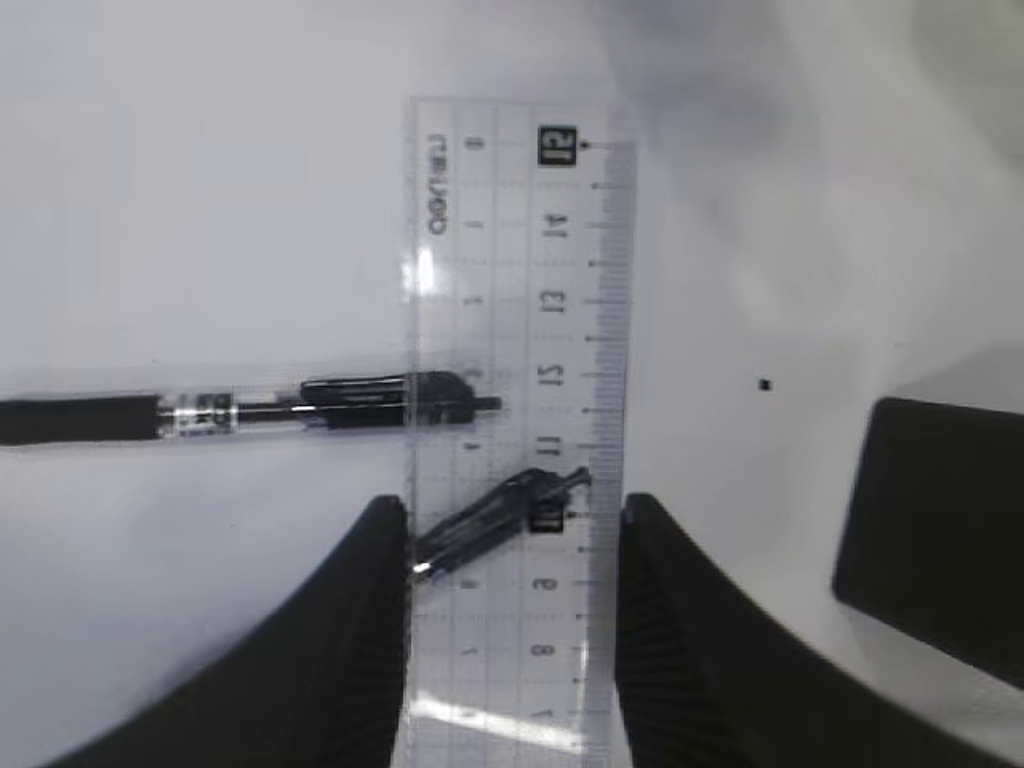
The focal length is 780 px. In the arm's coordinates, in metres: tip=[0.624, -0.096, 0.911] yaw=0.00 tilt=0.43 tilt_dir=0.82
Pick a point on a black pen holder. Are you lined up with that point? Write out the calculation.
Black pen holder: at (935, 530)
Spot straight below the gripper: (507, 519)
Gap right in the picture ≈ 0.162 m
Gap up in the picture ≈ -0.043 m
Picture right, in the arm's axes = (cos(yaw), sin(yaw)) = (cos(0.00), sin(0.00)) = (1.000, 0.000)
Picture up, in the arm's axes = (-sin(yaw), cos(yaw)) = (0.000, 1.000)
Move = gap right · picture right + gap up · picture up = 0.162 · (1.000, 0.000) + (-0.043) · (0.000, 1.000) = (0.162, -0.043) m
New position = tip + move = (0.624, -0.096) + (0.162, -0.043) = (0.786, -0.139) m
Length of the move = √(0.162² + (-0.043)²) = 0.168 m
Lined up (within 0.02 m)? 0.168 ≥ 0.02, so no
